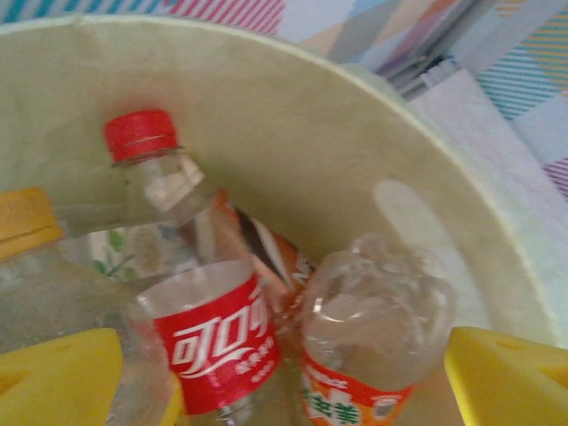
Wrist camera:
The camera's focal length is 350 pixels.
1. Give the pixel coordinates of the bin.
(x=356, y=140)
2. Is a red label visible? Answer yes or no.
Yes
